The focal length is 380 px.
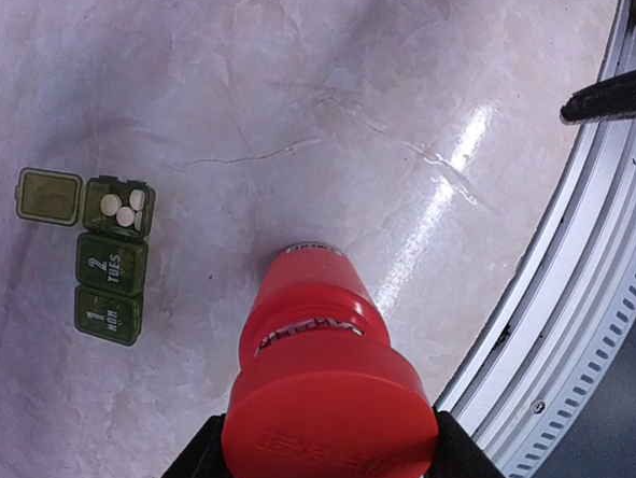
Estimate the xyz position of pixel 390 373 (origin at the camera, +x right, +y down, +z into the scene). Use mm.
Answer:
(15, 28, 75)

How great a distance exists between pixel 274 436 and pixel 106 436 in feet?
0.757

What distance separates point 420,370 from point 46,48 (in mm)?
317

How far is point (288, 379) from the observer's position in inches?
2.79

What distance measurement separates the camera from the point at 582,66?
19.5 centimetres

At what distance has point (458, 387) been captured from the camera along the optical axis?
0.223m

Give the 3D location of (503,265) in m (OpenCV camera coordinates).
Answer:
(0.113, 0.016, 0.213)

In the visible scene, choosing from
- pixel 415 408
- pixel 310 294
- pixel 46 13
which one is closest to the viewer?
pixel 415 408

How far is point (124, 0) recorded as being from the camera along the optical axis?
17.9cm

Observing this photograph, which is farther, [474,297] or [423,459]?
[474,297]

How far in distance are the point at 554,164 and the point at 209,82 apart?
0.696 ft

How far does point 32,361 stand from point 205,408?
5.34 inches

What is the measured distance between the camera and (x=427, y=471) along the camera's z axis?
8.4 cm

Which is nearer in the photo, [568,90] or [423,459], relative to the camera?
[423,459]

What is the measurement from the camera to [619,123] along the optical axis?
201 mm

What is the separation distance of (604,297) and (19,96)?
16.74 inches

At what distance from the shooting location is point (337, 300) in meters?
0.116

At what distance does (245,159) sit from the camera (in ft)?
0.650

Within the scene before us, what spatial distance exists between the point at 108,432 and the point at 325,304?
0.222 metres

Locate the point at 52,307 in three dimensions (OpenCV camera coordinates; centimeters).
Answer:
(-17.5, 4.4, 20.6)

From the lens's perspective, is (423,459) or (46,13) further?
(46,13)

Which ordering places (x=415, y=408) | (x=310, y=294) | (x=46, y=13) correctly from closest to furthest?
(x=415, y=408) < (x=310, y=294) < (x=46, y=13)

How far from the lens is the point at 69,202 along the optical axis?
0.177m
